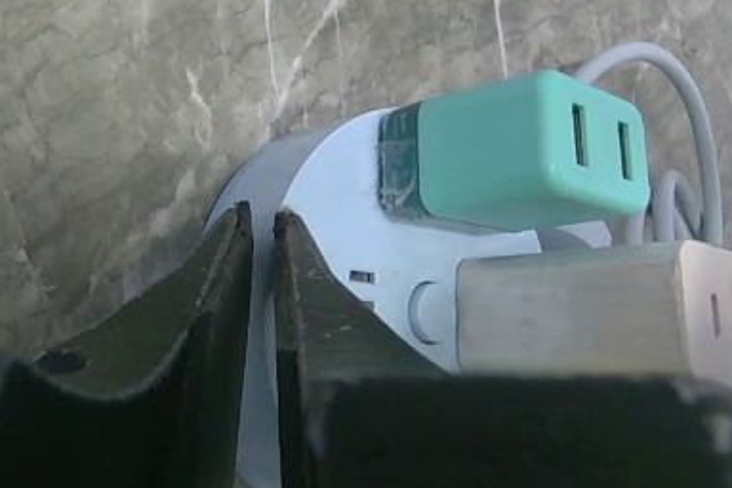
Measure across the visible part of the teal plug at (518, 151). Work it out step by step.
Real size ~ 5.7 cm
Edges: (380, 165), (644, 139)
Size in pixels = sqrt((644 - 380)**2 + (165 - 139)**2) = 265 px
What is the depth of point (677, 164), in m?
0.336
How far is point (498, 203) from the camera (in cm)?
14.8
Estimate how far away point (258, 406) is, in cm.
14.6
